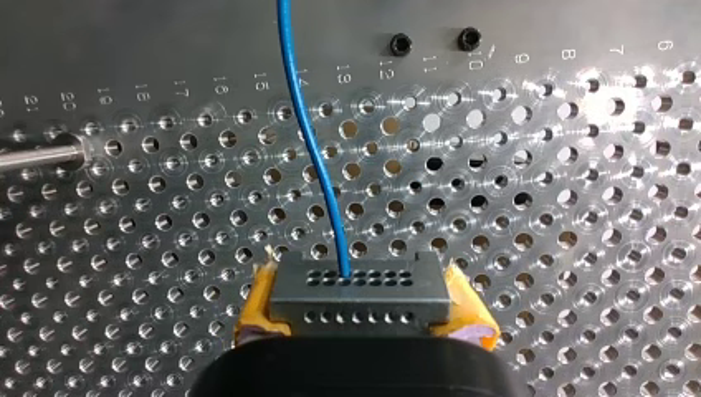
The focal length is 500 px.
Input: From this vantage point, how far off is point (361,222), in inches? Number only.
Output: 10
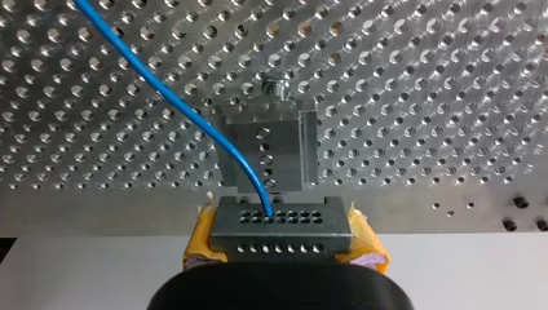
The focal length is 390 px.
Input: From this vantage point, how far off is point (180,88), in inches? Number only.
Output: 11
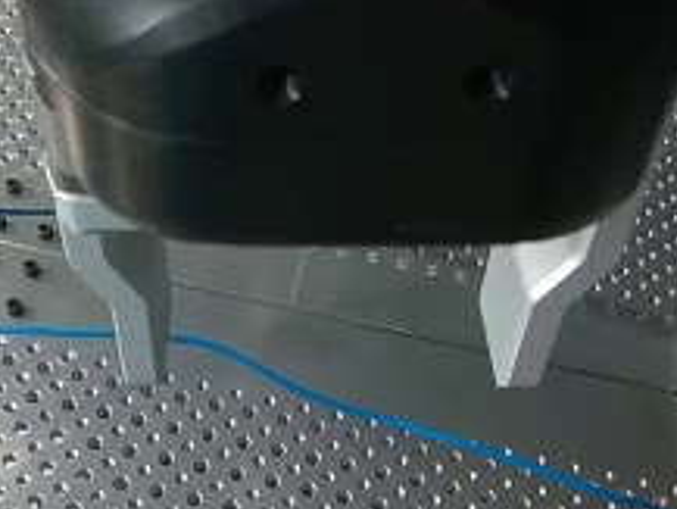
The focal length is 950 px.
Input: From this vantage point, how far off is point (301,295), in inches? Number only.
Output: 23
